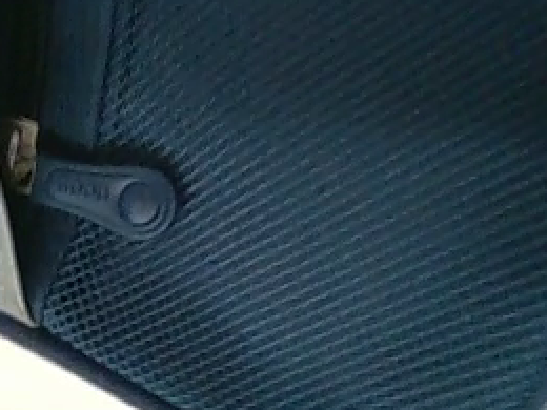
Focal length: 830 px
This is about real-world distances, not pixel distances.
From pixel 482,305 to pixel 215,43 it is 6.2 cm.
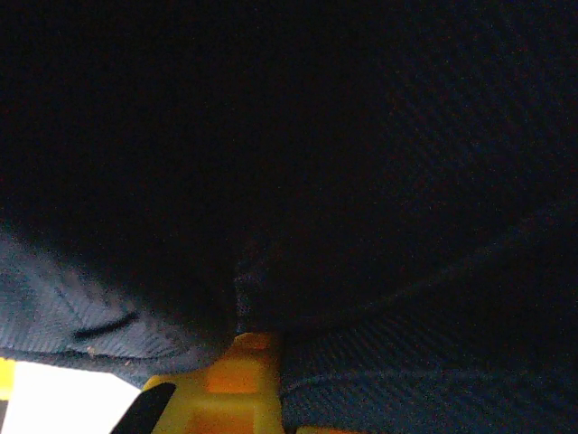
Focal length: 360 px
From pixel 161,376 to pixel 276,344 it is 2.5 cm.
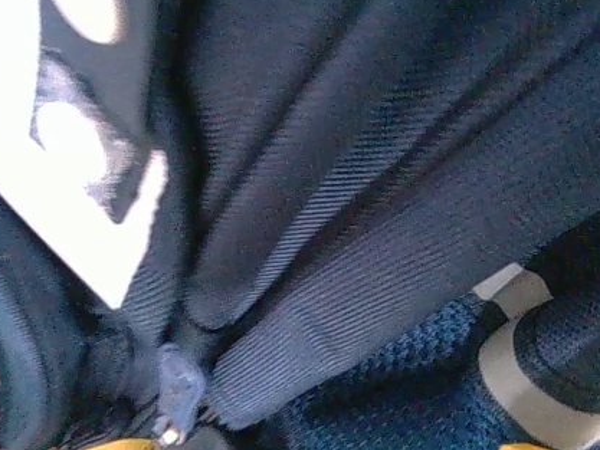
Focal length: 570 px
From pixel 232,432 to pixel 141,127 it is 8.2 cm.
